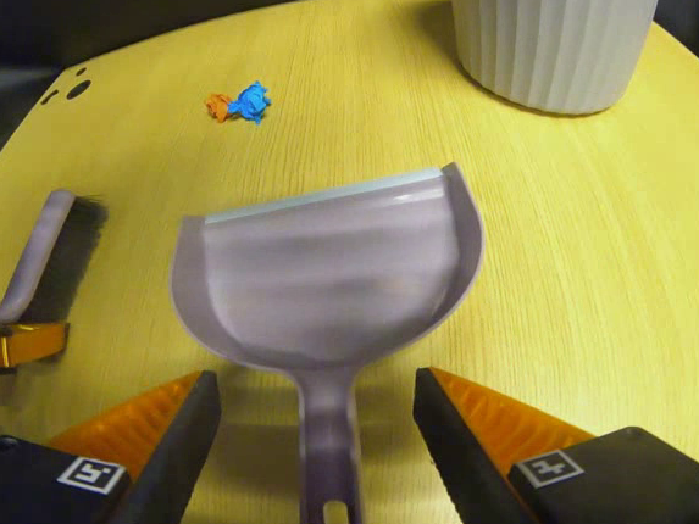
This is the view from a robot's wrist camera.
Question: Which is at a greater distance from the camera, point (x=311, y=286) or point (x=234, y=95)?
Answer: point (x=234, y=95)

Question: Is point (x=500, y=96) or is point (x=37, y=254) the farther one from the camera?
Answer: point (x=500, y=96)

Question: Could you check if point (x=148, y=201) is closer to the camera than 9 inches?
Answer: no

